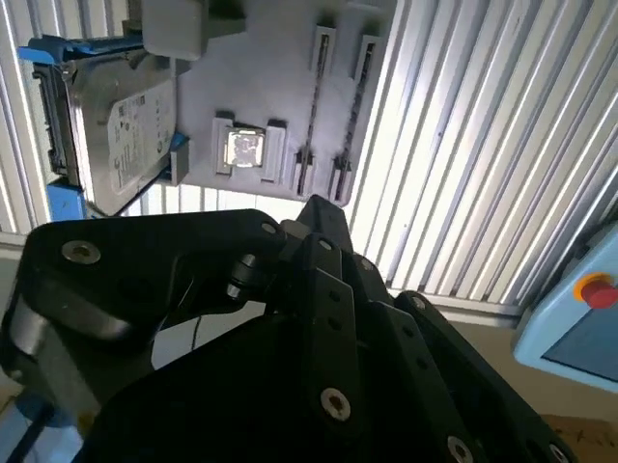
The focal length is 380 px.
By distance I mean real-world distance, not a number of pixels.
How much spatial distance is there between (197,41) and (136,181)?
12.9cm

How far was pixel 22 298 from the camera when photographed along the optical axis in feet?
0.22

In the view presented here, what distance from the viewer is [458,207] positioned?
15.45 inches

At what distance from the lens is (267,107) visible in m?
0.34

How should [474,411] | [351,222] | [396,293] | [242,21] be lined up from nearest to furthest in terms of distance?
[474,411]
[242,21]
[351,222]
[396,293]

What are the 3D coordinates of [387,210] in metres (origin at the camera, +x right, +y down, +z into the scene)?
(0.082, -0.021, 0.396)

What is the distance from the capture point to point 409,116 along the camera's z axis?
1.134 feet

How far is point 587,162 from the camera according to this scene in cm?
36.6

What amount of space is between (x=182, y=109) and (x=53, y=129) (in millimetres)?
149

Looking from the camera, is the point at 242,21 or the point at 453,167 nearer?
the point at 242,21

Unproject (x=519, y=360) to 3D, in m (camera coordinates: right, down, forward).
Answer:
(0.253, 0.155, 0.453)

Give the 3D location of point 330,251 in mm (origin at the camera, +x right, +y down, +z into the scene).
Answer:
(7, 6, 118)

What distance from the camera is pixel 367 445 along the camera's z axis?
63mm

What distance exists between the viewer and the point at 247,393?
67mm

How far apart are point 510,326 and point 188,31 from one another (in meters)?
0.48

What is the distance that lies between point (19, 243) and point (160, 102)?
0.868ft

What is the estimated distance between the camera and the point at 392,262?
43.0cm

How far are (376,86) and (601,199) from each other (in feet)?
0.87

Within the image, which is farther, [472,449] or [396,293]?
[396,293]

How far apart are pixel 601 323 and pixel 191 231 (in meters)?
0.50

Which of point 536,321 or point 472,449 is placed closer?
point 472,449

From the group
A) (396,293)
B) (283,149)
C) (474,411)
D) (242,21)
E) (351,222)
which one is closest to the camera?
(474,411)

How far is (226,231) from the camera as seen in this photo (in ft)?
0.33
